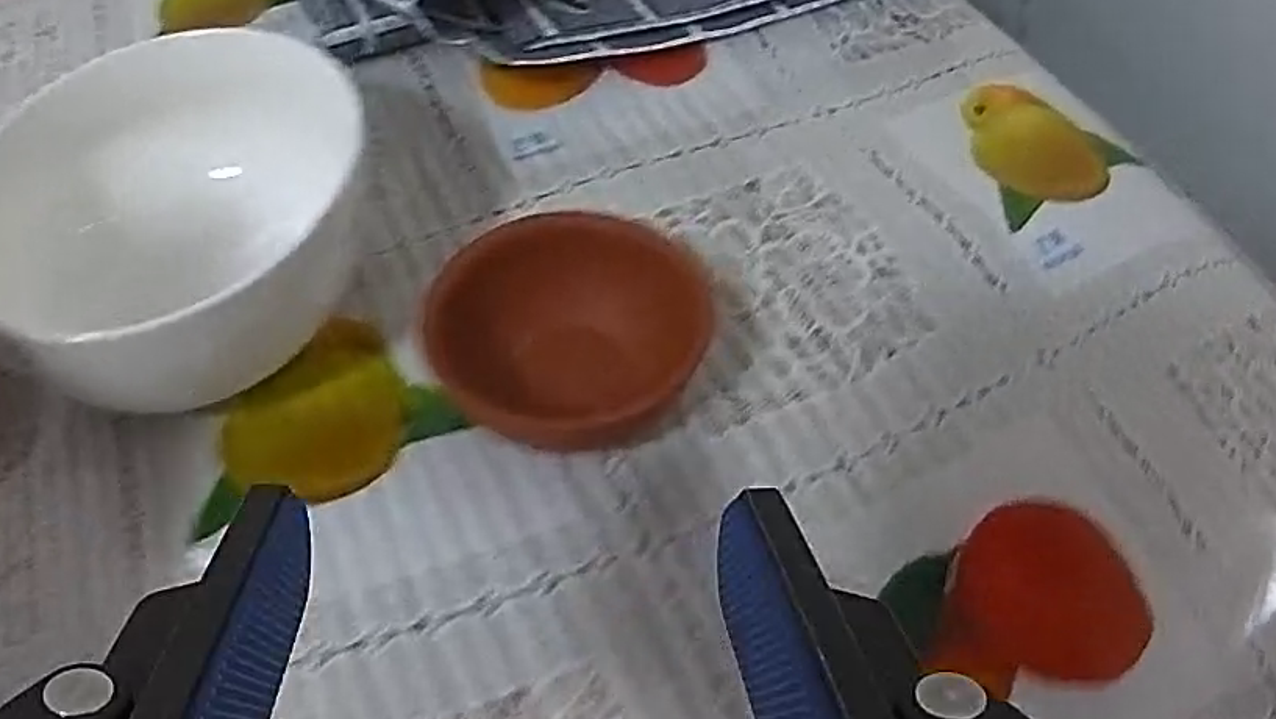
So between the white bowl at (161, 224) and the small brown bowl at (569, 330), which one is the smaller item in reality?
The small brown bowl.

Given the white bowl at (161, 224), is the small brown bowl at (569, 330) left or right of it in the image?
Right.

